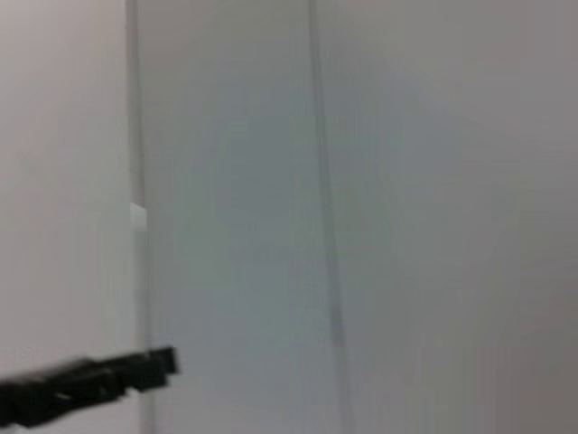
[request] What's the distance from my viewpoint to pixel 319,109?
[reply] 0.517 metres.
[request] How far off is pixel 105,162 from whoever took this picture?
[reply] 0.561 metres.
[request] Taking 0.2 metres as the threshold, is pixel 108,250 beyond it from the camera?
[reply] Yes.
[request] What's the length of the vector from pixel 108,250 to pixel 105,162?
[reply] 0.091 metres.
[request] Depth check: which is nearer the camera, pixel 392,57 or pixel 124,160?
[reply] Pixel 392,57.
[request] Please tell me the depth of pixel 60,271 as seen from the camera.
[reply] 0.520 metres.
